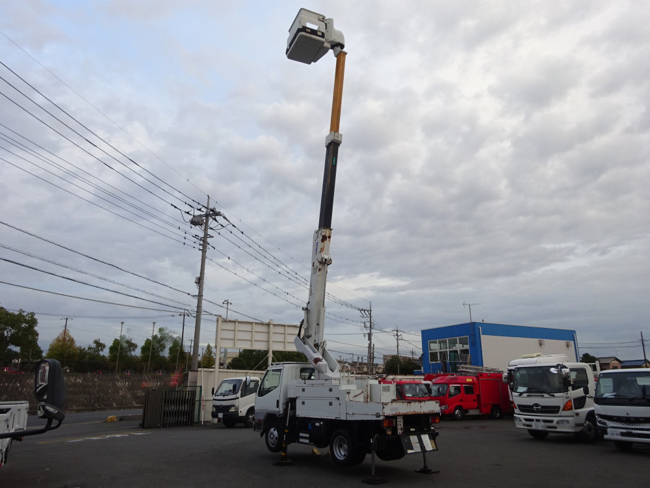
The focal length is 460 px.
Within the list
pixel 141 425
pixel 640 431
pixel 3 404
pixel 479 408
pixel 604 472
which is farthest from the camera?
pixel 479 408

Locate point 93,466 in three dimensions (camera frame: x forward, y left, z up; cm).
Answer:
(980, 496, -475)

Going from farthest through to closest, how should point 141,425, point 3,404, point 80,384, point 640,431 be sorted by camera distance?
point 80,384, point 141,425, point 640,431, point 3,404

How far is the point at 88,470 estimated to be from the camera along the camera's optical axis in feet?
30.5

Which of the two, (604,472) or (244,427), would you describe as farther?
(244,427)

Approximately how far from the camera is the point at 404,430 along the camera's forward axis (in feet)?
28.8

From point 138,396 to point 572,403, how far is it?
40.7 metres

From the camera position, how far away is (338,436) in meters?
9.35

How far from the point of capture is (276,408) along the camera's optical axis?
11.2 meters

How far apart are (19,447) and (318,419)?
372 inches

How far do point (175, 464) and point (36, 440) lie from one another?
28.0ft

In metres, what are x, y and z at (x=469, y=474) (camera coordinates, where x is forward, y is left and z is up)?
(8.84, -2.79, -4.45)

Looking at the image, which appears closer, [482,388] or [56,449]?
[56,449]

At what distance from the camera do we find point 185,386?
76.0ft

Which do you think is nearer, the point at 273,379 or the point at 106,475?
the point at 106,475

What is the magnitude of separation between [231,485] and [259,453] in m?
3.90

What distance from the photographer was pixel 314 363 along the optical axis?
433 inches

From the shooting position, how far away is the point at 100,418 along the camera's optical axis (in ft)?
84.6

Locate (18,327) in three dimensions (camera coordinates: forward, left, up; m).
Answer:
(50.56, 33.84, -9.22)

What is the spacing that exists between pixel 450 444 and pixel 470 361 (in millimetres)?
28803

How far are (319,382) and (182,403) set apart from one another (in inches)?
495

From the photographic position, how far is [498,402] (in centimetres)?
2436

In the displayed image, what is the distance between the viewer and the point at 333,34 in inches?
516
